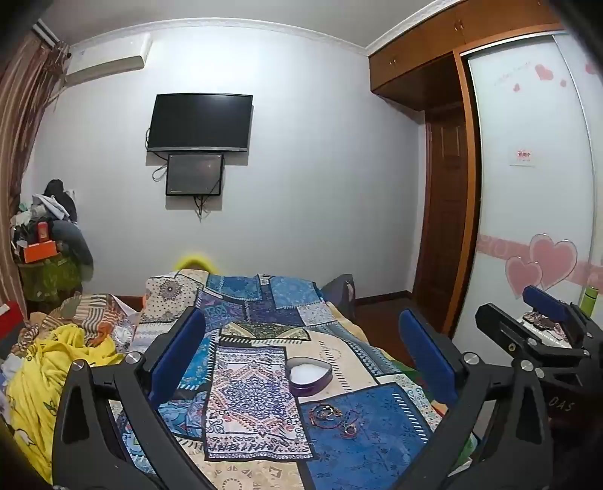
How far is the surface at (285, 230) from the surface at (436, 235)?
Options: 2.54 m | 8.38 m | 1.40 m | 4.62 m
1.40 m
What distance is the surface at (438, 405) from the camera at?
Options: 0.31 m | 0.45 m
0.31 m
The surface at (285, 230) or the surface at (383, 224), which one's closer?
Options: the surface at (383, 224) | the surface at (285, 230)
the surface at (285, 230)
